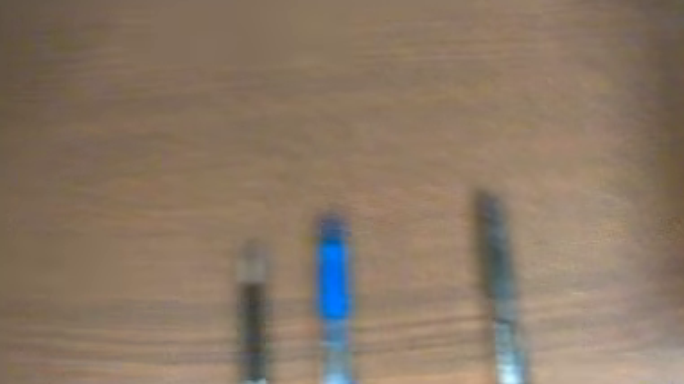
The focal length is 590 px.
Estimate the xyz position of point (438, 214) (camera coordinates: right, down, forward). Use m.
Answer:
(0.054, 0.013, 0.326)

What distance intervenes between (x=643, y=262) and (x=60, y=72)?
358mm

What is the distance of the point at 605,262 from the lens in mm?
313

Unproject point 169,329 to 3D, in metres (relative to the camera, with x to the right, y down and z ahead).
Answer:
(-0.099, 0.079, 0.334)

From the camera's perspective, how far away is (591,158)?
321mm

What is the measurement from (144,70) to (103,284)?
0.13m

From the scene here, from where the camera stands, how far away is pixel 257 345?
32.6 cm

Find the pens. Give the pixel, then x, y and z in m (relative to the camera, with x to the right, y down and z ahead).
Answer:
(336, 349), at (-0.003, 0.087, 0.321)

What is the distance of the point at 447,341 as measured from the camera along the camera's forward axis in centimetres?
31.6

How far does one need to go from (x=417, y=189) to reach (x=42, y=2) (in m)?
0.26

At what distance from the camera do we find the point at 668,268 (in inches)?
12.16

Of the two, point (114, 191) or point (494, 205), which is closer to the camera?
point (494, 205)

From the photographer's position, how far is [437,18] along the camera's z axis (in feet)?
1.12

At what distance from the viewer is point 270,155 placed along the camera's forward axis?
34.1 cm

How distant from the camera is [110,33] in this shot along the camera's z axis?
0.36 meters

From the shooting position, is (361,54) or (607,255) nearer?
(607,255)

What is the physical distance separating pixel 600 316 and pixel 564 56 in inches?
5.76

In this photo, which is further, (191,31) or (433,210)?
(191,31)
